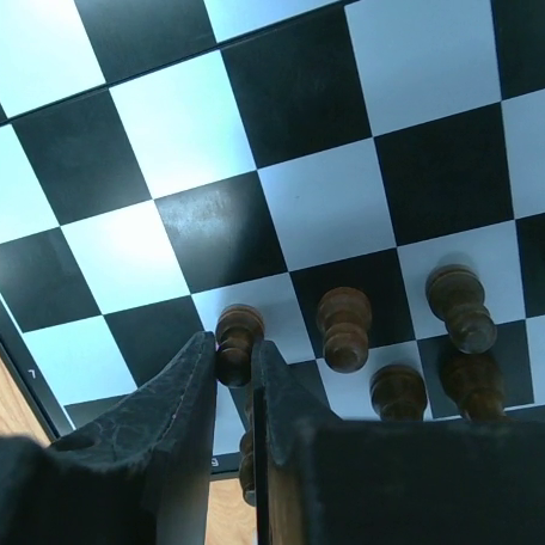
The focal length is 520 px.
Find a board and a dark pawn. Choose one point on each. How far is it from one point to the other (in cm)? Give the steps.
Board: at (172, 158), depth ~ 14.1 cm
Dark pawn: at (454, 292), depth ~ 13.9 cm
Gap in the image plane ~ 8.5 cm
Depth gap = 14.1 - 13.9 = 0.2 cm
Total distance = sqrt(gap in the image plane**2 + depth gap**2) = sqrt(8.5**2 + 0.2**2) = 8.5 cm
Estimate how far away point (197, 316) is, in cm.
16.3
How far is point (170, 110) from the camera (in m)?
0.136
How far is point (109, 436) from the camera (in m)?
0.075
